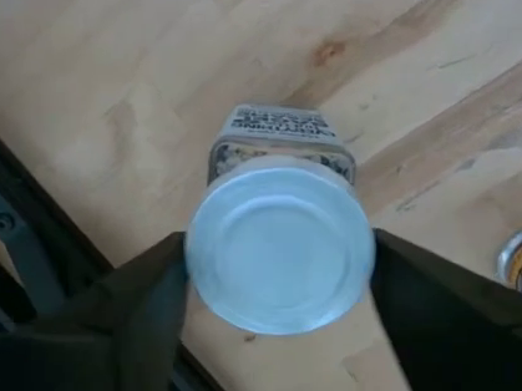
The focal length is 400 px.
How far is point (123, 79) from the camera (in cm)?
19.5
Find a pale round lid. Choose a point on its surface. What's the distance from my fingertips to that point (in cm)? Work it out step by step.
Where the fingertips would meet: at (273, 242), depth ≈ 11.0 cm
Pale round lid: at (278, 237), depth ≈ 9.5 cm
Forward = object depth − fingertip depth = 9.5 − 11.0 = -1.5 cm
Right of the fingertips ≈ 0.0 cm
Down from the fingertips ≈ -0.4 cm
Total distance = √(forward² + right² + down²) = √((-1.5)² + 0.0² + (-0.4)²) = 1.6 cm
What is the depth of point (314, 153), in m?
0.120
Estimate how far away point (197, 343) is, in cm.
24.3
